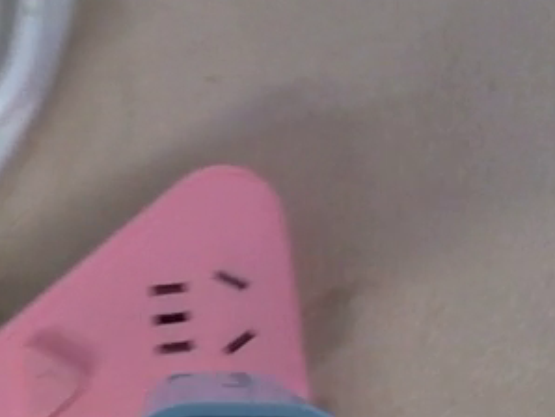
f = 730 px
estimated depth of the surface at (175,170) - 201 mm.
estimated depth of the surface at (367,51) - 202 mm.
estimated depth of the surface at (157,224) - 159 mm.
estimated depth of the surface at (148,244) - 157 mm.
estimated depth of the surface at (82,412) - 144 mm.
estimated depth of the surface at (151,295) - 154 mm.
